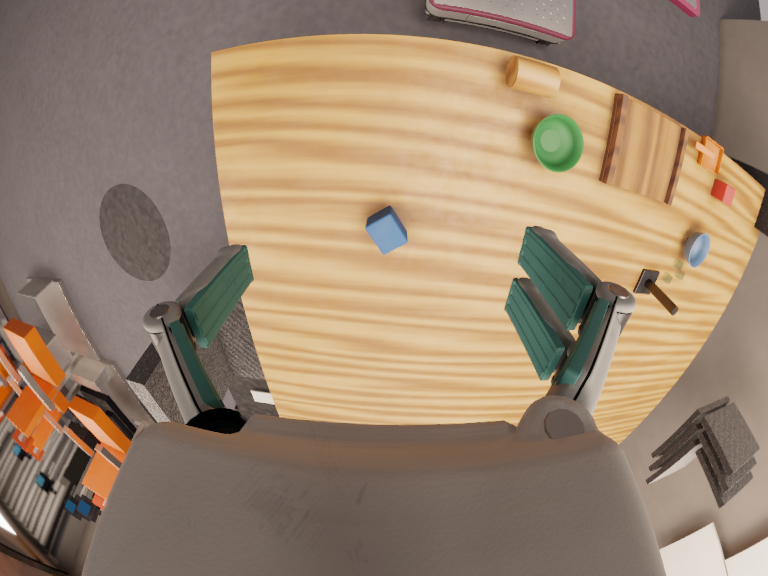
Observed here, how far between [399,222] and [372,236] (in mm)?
53

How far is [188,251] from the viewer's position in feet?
4.725

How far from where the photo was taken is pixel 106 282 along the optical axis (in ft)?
5.169

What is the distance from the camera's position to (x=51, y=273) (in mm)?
1543

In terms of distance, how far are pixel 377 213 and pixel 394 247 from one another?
0.066 meters

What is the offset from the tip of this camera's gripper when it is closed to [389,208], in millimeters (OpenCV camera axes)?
(10, -122, 364)

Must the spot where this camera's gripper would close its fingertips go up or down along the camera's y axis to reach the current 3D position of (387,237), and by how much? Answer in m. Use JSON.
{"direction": "up", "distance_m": 0.073}

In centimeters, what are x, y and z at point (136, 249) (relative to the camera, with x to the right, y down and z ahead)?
(-153.1, -23.8, 143.0)

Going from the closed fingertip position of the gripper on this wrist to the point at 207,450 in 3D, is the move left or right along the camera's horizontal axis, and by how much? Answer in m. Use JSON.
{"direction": "left", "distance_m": 0.024}

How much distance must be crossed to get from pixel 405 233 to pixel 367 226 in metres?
0.068

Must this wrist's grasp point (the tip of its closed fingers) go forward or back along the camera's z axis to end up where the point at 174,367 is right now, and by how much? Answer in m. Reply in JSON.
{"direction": "back", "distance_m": 0.063}

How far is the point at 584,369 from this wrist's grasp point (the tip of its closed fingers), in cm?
9.3

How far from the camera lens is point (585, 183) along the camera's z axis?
465mm

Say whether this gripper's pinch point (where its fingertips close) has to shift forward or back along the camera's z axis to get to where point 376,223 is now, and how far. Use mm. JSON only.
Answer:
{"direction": "forward", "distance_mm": 349}

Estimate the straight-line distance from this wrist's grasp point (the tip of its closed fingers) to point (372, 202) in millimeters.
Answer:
405

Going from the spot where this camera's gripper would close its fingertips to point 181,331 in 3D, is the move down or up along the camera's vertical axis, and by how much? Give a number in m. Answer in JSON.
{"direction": "down", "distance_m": 0.023}

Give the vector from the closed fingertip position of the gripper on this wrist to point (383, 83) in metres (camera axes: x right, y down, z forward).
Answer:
(0.000, -0.307, 0.267)

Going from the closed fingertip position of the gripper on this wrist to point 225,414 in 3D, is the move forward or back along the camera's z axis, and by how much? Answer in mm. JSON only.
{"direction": "back", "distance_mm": 78}

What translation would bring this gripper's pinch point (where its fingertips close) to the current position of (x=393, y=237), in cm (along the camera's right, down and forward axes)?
(1.6, -7.3, 36.2)

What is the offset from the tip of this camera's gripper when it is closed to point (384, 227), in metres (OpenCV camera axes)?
(0.001, -0.087, 0.353)
